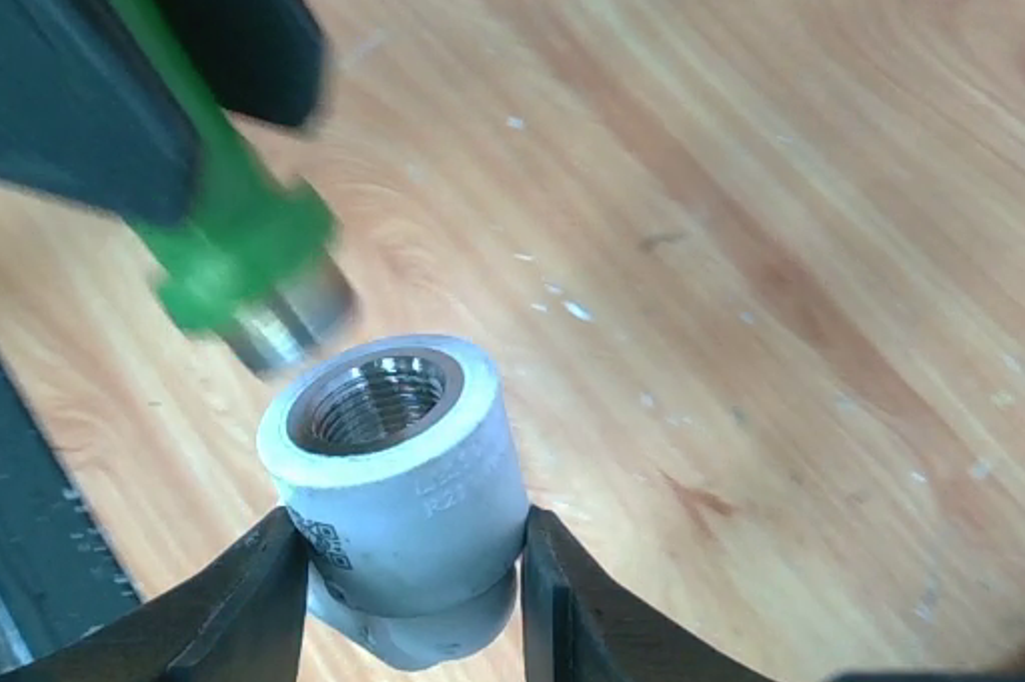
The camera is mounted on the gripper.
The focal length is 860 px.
Judging by the image, how wide do you think the white fitting located at 423,513 is? Reply in plain English. -> In reality, the white fitting located at 423,513 is 3.3cm wide.
Can u tell how long the white fitting located at 423,513 is
Reply in plain English. -> Physically, the white fitting located at 423,513 is about 5.0cm in length.
